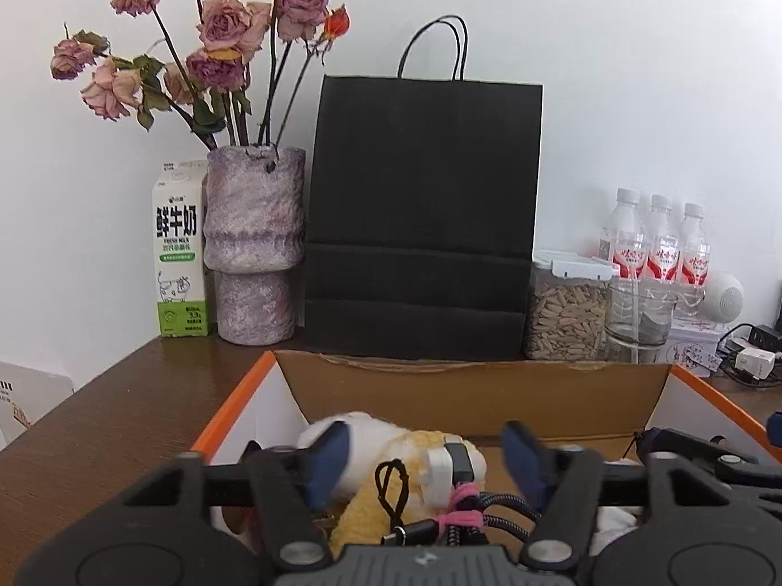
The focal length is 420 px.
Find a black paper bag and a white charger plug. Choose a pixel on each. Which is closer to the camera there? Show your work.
Black paper bag: pixel (425, 218), depth ≈ 45.8 cm
White charger plug: pixel (440, 476), depth ≈ 17.3 cm
Depths: 17.3 < 45.8
Closer to the camera: white charger plug
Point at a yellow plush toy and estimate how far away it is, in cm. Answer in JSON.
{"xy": [374, 513], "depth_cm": 17.7}
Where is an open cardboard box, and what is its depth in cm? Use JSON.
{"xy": [476, 394], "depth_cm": 31.6}
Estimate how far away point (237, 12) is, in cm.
29.0
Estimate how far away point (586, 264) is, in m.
0.470
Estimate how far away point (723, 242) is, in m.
0.574
